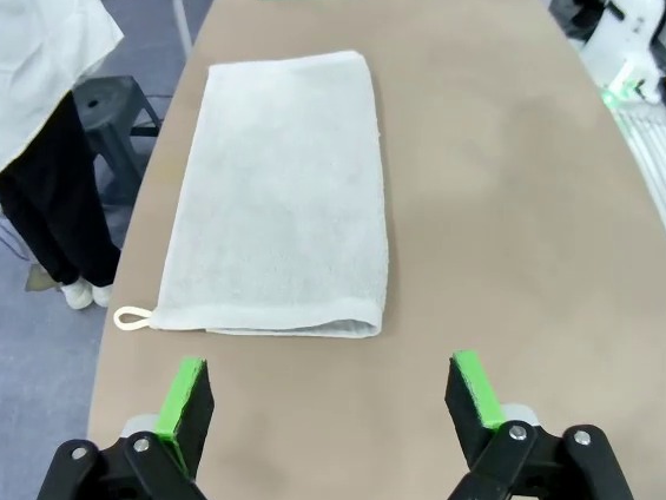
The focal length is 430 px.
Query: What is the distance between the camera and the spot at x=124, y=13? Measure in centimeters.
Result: About 221.0cm from the camera.
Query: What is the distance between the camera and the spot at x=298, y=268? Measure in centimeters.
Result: About 37.0cm from the camera.
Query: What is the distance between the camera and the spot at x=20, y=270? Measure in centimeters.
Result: About 132.7cm from the camera.
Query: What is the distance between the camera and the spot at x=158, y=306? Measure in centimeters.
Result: About 34.9cm from the camera.
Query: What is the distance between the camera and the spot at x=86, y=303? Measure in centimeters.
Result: About 126.0cm from the camera.
